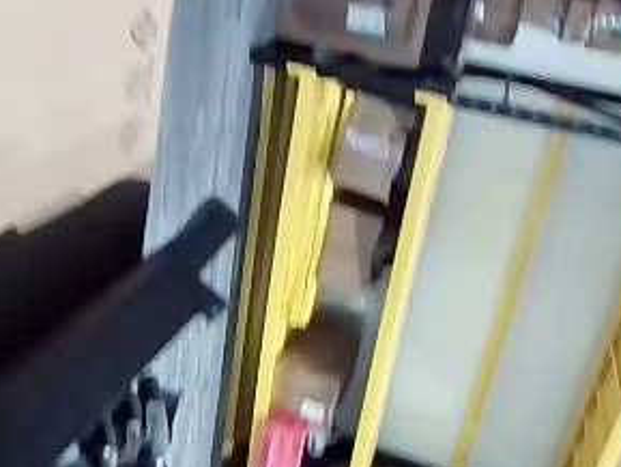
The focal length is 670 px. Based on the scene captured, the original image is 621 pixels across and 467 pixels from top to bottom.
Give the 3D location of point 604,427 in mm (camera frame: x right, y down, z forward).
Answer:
(773, 502, 1801)

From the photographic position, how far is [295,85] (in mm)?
1451

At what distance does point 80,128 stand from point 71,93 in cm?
1.9

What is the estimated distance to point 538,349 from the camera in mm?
1990

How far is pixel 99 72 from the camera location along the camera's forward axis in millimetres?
289

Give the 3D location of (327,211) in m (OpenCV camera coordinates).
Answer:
(0.042, -0.058, 1.679)

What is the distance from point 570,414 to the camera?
203.8 centimetres

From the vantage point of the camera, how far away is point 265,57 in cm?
144.9

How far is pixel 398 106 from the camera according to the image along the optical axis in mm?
1452

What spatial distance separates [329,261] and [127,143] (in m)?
1.444

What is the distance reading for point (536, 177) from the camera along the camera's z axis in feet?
5.795

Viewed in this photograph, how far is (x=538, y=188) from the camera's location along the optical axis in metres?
1.776

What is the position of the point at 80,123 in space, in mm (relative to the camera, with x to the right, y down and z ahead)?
(-100, -48, 290)

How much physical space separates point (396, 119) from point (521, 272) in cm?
70.4

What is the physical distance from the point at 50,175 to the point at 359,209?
140.8 cm

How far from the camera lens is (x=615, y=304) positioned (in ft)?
6.016
